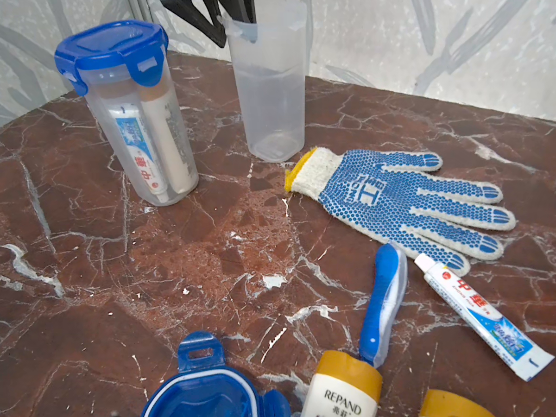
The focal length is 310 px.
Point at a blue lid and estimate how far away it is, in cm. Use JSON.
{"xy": [129, 43], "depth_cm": 24.8}
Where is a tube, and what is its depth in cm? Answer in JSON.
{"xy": [509, 342], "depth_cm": 22.0}
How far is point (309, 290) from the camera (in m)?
0.268
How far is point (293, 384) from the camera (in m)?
0.221
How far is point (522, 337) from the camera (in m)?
0.222
